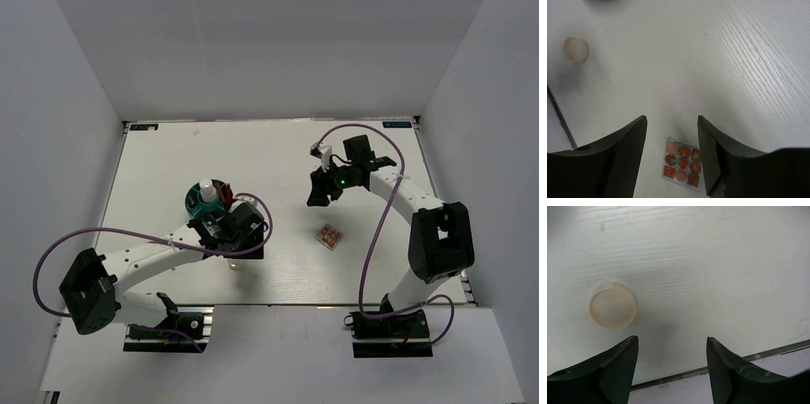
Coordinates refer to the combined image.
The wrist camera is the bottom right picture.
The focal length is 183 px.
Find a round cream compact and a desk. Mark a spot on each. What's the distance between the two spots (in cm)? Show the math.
Round cream compact: at (612, 305), depth ≈ 19.6 cm
Desk: at (727, 261), depth ≈ 21.6 cm
Gap in the image plane ≈ 14.0 cm
Depth gap = 21.6 - 19.6 = 2.0 cm
Straight-line distance = √(gap in the image plane² + depth gap²) = √(14.0² + 2.0²) = 14.1 cm
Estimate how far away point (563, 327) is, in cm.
20.5
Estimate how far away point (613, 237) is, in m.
0.179
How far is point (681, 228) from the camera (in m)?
0.190
